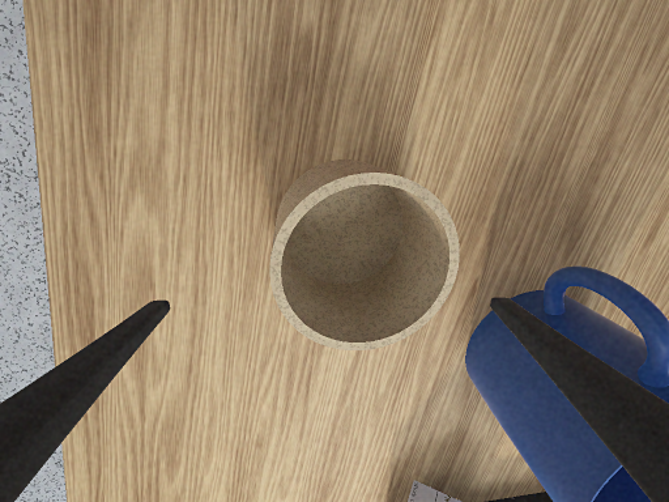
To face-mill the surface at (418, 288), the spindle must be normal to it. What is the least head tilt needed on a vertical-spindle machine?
Approx. 89°.

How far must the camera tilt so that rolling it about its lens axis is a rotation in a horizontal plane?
Approx. 23°.

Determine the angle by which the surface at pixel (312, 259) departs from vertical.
Approx. 90°.

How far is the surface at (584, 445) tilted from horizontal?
Approx. 90°.

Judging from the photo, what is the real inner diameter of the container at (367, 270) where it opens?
Approx. 7 cm.

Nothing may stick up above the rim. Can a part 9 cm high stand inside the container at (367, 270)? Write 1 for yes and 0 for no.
0

